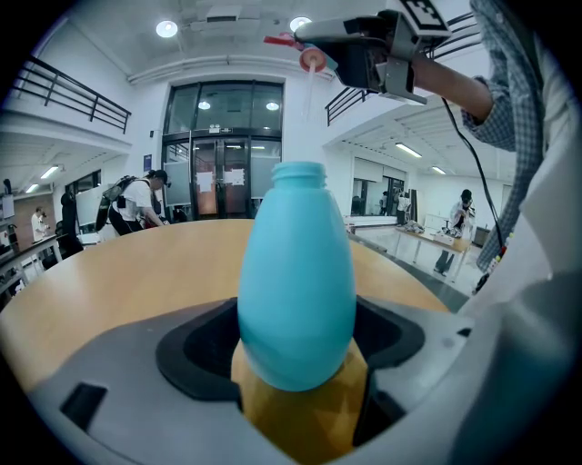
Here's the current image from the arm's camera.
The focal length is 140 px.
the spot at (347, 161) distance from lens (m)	3.28
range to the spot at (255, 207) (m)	3.43
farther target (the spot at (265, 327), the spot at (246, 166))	spot at (246, 166)
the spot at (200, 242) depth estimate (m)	0.34
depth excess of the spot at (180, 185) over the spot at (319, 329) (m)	2.74
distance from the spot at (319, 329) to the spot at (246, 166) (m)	3.70
